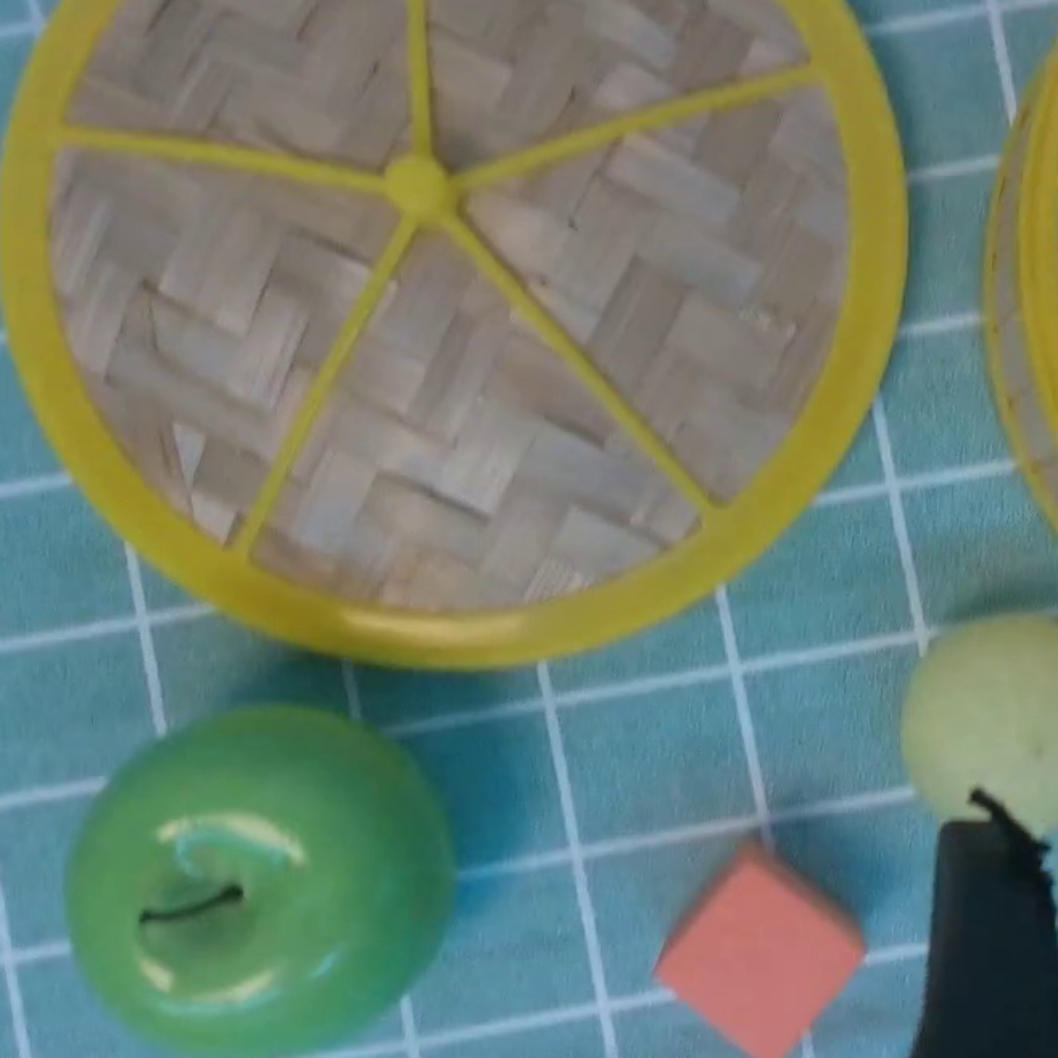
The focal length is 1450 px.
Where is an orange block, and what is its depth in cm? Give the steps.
Position in the image: (765, 949)
Edges: (708, 1021), (815, 888)
Span in the image = √((815 - 708)² + (1021 - 888)²) = 171 px
Real span ≈ 3.9 cm
Distance from the camera = focal length · real span / span in the image = 1450 · 3.9 / 171 = 33.1 cm
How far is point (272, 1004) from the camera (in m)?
0.304
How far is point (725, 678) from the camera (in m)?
0.368
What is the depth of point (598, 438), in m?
0.344
